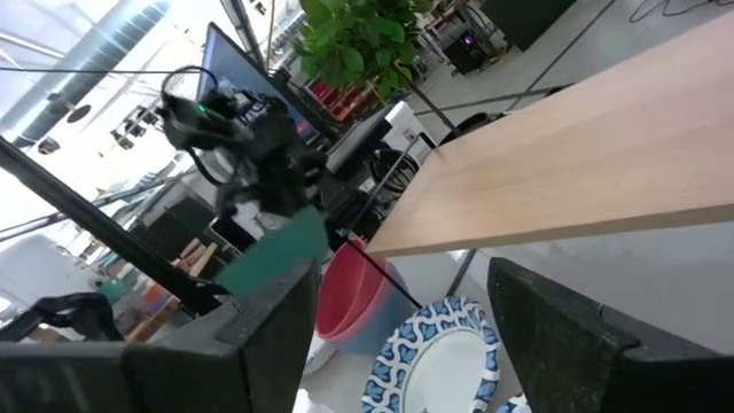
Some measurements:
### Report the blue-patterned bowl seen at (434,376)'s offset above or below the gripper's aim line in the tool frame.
Down by 0.281 metres

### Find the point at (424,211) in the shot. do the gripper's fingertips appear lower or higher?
Lower

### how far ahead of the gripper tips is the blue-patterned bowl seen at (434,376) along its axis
0.240 metres

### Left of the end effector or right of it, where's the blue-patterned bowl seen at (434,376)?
Right

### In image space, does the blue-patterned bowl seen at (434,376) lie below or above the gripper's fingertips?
Below

